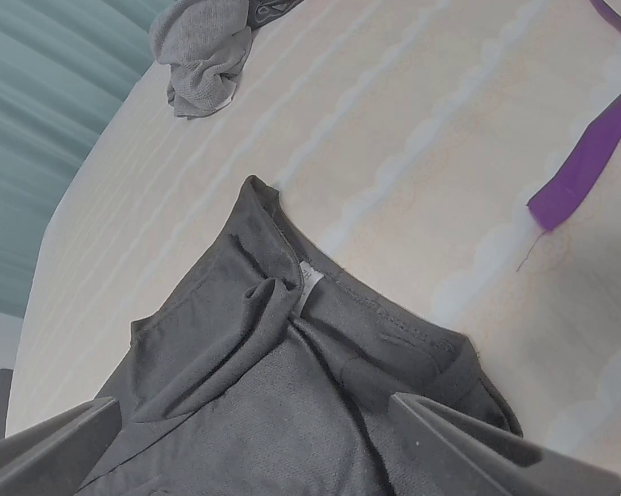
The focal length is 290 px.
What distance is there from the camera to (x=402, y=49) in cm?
21.2

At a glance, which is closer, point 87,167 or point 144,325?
point 144,325

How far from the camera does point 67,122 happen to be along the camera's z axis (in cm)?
113.4

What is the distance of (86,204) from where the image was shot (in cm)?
64.8

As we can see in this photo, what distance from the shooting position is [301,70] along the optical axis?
0.911 ft

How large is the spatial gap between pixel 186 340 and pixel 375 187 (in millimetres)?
164

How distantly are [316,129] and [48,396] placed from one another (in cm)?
61.2

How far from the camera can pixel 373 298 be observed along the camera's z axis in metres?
0.155

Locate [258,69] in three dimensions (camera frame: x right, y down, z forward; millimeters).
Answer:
(-57, -226, 335)

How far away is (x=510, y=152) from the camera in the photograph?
0.464 feet

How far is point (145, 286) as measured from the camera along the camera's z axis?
0.943 ft

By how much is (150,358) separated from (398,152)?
0.236 meters

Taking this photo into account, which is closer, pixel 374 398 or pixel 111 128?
pixel 374 398

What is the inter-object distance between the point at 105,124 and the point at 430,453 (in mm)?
1768

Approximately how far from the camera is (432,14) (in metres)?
0.207

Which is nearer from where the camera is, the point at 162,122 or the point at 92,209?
the point at 162,122

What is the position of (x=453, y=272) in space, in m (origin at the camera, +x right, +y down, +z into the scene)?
(0.069, 0.011, 0.138)

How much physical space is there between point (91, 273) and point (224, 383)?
1.317ft

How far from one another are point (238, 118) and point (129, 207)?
241 millimetres

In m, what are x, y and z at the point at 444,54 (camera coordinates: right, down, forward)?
(0.101, -0.136, 0.187)

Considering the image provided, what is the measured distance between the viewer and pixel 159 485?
6.30 inches

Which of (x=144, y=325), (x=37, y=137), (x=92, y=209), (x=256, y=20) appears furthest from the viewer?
(x=37, y=137)

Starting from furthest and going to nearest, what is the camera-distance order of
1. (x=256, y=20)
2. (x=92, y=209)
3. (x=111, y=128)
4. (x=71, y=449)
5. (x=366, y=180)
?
(x=111, y=128) → (x=92, y=209) → (x=256, y=20) → (x=366, y=180) → (x=71, y=449)
